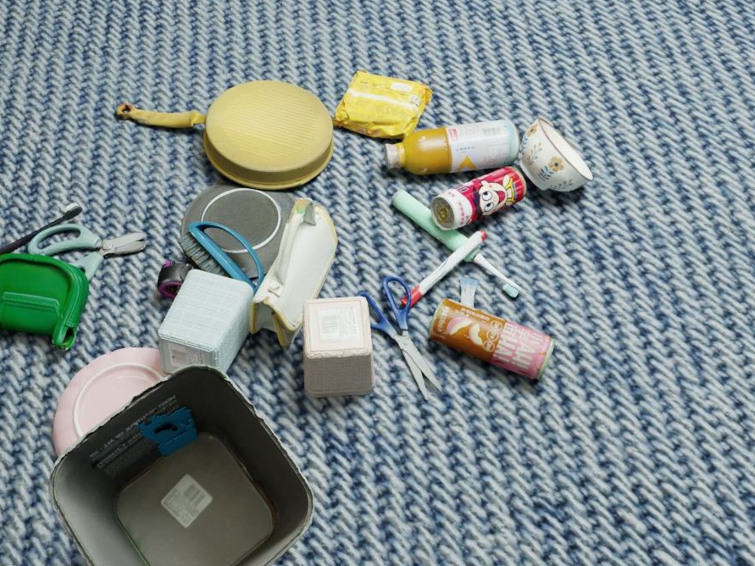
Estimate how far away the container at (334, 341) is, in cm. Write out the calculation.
Opposite edges: (338, 297), (338, 396)
Actual span parallel to the image plane ≈ 12.1 cm
Span in the image = 396 - 297 = 99 px
Focal length ≈ 780 px
Depth = focal length × actual span / span in the image = 780 × 12.1 / 99 = 95.3 cm
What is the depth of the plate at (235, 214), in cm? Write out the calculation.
Opposite edges: (186, 211), (280, 242)
Actual span parallel to the image plane ≈ 14.2 cm
Span in the image = √((280 - 186)² + (242 - 211)²) = 99 px
Depth = focal length × actual span / span in the image = 780 × 14.2 / 99 = 111.9 cm
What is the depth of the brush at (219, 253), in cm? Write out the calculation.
Opposite edges: (192, 222), (258, 286)
Actual span parallel to the image plane ≈ 12.3 cm
Span in the image = √((258 - 192)² + (286 - 222)²) = 92 px
Depth = focal length × actual span / span in the image = 780 × 12.3 / 92 = 104.3 cm
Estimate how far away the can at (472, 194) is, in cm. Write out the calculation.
Opposite edges: (432, 217), (524, 178)
Actual span parallel to the image plane ≈ 13.8 cm
Span in the image = √((524 - 432)² + (217 - 178)²) = 100 px
Depth = focal length × actual span / span in the image = 780 × 13.8 / 100 = 107.6 cm
